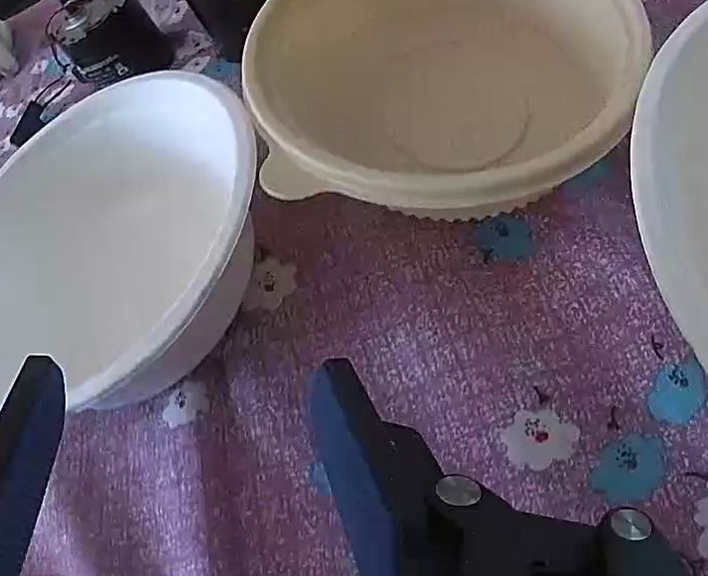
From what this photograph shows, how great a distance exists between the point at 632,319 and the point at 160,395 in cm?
16.3

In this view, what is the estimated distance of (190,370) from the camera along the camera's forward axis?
206 millimetres

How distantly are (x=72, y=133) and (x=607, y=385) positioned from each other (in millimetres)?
234

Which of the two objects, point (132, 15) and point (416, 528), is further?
point (132, 15)

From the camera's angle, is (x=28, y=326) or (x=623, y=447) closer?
(x=623, y=447)

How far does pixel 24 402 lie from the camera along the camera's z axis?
0.306ft

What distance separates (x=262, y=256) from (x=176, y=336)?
0.077 m

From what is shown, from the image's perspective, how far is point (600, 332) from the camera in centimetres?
17.5

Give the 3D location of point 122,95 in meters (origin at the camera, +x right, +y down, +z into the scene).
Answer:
(-0.095, -0.080, 0.233)

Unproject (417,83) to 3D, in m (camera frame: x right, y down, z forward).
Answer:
(0.029, -0.083, 0.245)

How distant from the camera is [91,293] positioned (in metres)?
0.239

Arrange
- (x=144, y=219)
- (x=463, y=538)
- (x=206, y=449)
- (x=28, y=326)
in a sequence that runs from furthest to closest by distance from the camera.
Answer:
(x=144, y=219) → (x=28, y=326) → (x=206, y=449) → (x=463, y=538)

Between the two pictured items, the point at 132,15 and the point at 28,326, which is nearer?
the point at 28,326

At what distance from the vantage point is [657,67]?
5.91 inches

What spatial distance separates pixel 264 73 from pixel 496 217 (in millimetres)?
95

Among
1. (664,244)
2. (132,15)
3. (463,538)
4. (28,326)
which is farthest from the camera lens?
(132,15)

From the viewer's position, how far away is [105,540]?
0.613ft

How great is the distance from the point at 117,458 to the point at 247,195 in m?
0.111

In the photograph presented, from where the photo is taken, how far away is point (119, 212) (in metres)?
0.249

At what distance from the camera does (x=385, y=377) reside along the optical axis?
0.194 metres

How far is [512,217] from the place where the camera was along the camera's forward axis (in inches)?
8.11

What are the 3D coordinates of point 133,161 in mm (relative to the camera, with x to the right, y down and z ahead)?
(-93, -54, 243)

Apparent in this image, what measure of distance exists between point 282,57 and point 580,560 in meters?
0.193
